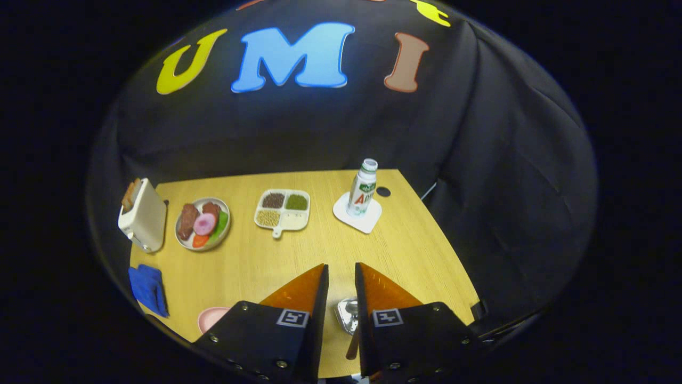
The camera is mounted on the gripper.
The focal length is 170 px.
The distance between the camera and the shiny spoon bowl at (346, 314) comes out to 26.5 centimetres.
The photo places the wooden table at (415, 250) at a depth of 45.9 centimetres.
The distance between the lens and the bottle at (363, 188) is 43.1 centimetres.
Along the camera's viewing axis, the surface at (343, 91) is 43.1 centimetres out.
